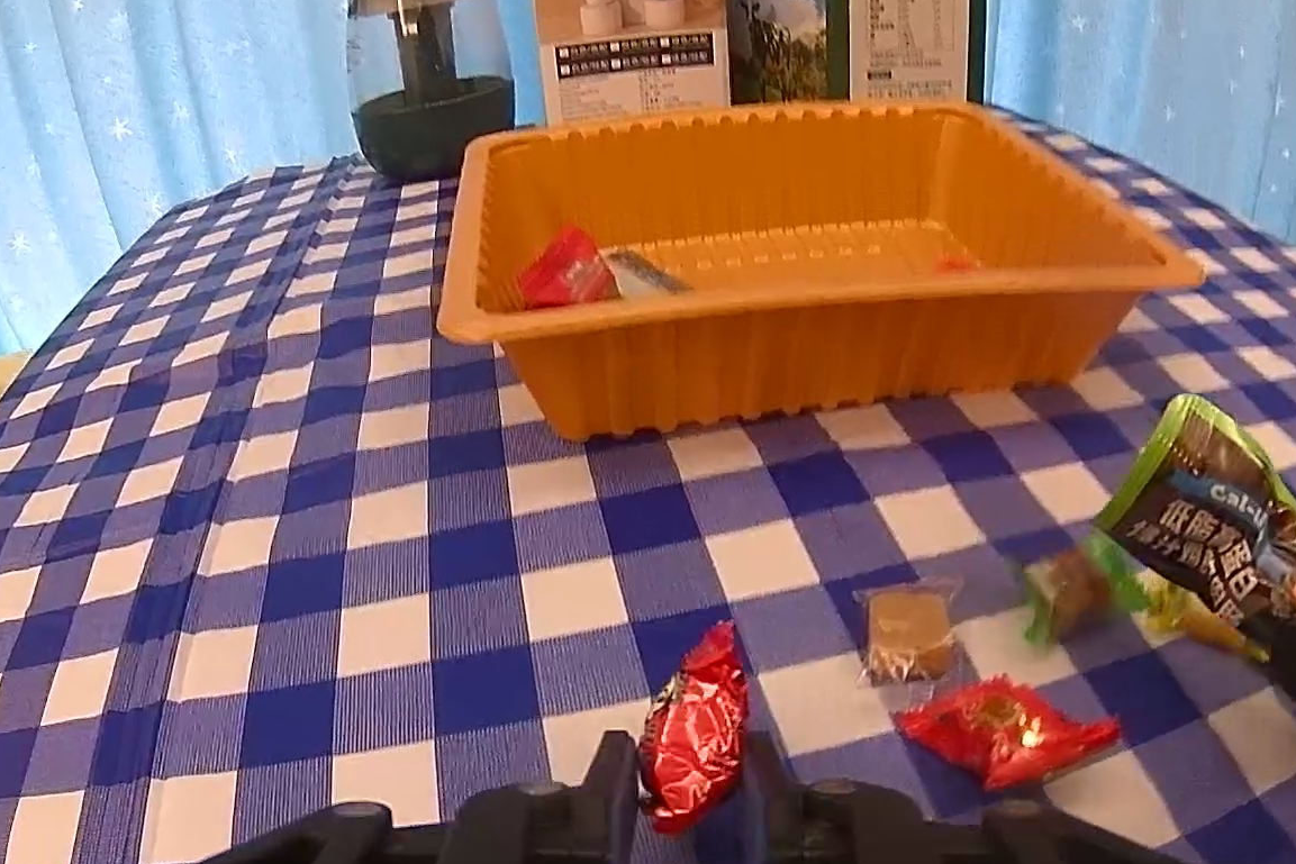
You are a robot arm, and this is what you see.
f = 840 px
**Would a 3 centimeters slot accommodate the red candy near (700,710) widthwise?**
yes

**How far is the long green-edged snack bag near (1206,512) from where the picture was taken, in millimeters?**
Looks like 172 millimeters.

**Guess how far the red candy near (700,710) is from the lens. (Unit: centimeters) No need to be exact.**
Roughly 15 centimeters.

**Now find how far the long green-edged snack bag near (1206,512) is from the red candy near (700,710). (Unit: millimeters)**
Around 128 millimeters.

